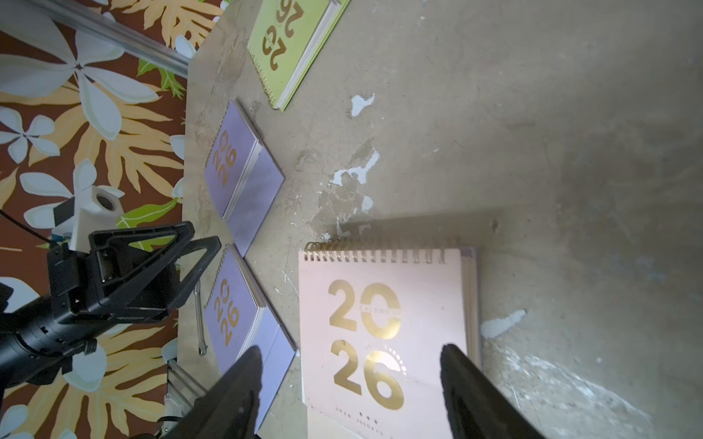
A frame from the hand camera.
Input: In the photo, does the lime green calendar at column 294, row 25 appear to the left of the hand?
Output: Yes.
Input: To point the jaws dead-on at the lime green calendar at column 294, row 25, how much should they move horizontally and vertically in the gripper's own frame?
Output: 7.5 centimeters left; 15.5 centimeters up.
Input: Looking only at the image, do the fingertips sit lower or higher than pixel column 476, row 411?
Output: Higher.
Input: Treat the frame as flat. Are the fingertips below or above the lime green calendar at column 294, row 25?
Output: Below.
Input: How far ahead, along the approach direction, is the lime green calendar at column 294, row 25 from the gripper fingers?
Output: 32.6 centimeters.
